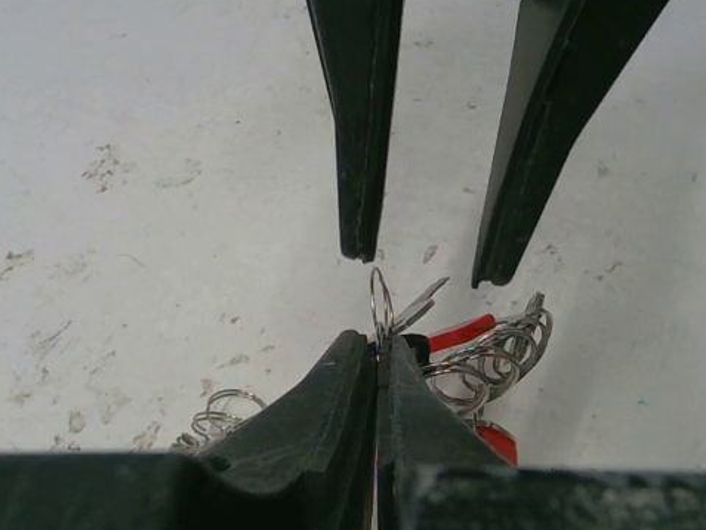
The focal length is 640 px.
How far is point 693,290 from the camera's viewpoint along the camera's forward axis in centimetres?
26.0

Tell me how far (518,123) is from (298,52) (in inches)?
11.59

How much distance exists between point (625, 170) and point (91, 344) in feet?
0.862

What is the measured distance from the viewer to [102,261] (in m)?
0.324

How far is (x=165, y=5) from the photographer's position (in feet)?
1.504

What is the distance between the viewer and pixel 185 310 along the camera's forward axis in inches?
11.70

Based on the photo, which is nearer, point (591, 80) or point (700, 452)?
point (591, 80)

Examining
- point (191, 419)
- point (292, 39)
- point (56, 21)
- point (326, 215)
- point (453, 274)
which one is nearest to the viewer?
point (191, 419)

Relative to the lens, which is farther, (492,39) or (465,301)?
(492,39)

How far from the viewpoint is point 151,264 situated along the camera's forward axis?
12.48 inches

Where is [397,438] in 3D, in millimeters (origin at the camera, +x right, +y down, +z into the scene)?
(6, 23, 84)

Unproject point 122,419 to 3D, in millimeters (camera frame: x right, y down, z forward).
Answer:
(-95, 64, 270)

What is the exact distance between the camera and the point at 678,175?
0.972 ft

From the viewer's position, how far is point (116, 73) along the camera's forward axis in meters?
0.418

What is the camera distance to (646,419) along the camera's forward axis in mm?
232

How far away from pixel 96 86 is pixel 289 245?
0.194m

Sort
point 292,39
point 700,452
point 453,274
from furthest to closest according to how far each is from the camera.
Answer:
point 292,39 > point 453,274 > point 700,452

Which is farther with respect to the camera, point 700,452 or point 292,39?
point 292,39

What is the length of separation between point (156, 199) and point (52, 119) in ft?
0.359

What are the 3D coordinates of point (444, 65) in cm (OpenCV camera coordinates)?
(5.4, -11.6, 37.1)

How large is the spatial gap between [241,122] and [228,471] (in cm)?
32.0

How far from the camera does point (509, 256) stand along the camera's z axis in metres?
0.145

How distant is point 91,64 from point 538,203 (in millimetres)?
378
